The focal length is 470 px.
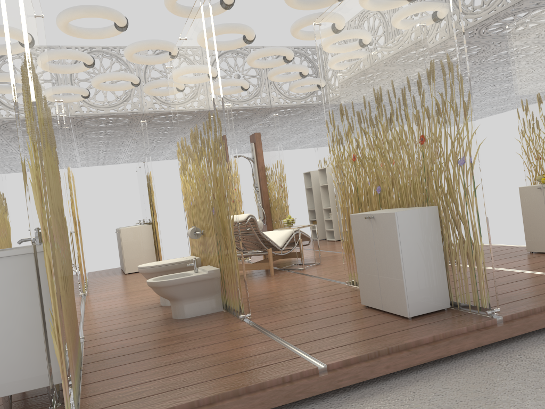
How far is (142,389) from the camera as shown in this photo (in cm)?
250

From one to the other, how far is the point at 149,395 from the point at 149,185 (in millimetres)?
6069

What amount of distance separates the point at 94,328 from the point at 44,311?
2277 mm

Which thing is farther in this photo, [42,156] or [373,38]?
[373,38]

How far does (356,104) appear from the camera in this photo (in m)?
4.10

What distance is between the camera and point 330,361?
256cm

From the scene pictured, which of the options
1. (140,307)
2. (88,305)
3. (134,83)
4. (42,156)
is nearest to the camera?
(42,156)

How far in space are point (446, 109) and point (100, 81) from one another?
18.0 feet

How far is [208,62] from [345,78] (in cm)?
125

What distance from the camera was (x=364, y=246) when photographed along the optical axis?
3.56 m

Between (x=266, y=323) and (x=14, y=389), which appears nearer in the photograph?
(x=14, y=389)

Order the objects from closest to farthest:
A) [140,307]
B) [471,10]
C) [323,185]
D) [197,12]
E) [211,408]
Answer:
[211,408], [197,12], [140,307], [471,10], [323,185]

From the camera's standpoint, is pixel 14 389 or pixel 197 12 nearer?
pixel 14 389

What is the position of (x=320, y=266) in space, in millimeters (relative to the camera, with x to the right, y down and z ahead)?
(633, 808, 6201)

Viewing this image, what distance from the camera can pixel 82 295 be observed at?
6229 millimetres

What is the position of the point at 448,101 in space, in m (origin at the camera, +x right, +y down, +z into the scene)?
(1.15, -0.67, 3.08)

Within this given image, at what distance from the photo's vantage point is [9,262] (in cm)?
232

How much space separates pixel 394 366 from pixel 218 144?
208cm

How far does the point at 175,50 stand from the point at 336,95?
171 centimetres

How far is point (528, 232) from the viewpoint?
5.13m

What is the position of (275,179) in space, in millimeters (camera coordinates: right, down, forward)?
(69, -503, 9384)

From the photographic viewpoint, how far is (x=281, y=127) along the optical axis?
12027mm

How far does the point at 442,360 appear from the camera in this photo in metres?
2.81
